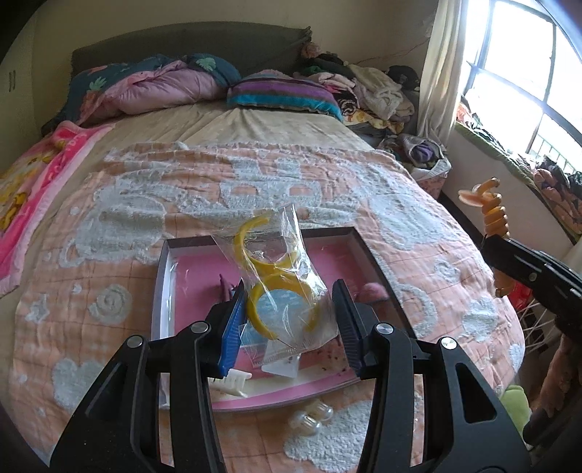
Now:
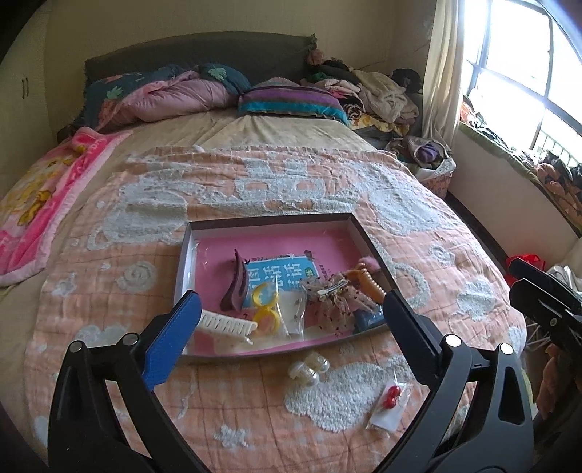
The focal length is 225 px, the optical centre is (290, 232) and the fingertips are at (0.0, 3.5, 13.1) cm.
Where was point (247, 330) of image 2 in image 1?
[241, 383]
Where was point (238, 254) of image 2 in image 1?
[223, 279]
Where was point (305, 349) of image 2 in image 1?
[306, 398]
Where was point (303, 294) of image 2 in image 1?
[301, 328]
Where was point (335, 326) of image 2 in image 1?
[340, 367]
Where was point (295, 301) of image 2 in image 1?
[292, 335]
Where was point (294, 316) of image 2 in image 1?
[293, 356]
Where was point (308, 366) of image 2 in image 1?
[310, 417]
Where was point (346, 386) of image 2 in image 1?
[349, 427]
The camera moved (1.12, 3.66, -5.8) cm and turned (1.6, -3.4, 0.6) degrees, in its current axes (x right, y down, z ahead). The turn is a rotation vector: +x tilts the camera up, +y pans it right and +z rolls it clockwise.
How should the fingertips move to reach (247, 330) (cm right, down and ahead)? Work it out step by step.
In image 1: (241, 383)
Lens distortion: too large to triangulate
Depth ≈ 22.5 cm
Right of the camera ≈ -4.7 cm
Down from the camera ≈ 10.7 cm
From the fingertips = (right, down, depth) - fingertips = (-4.7, 10.7, 22.5) - (0.0, 3.5, 13.1) = (-4.7, 7.2, 9.4) cm
Between the fingers? no
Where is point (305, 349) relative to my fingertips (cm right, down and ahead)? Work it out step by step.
In image 1: (306, 398)
Lens distortion: too large to triangulate
Depth ≈ 22.6 cm
Right of the camera ≈ 1.6 cm
Down from the camera ≈ 13.1 cm
From the fingertips = (right, down, depth) - fingertips = (1.6, 13.1, 22.6) - (0.0, 3.5, 13.1) = (1.6, 9.6, 9.5) cm
Between the fingers? no
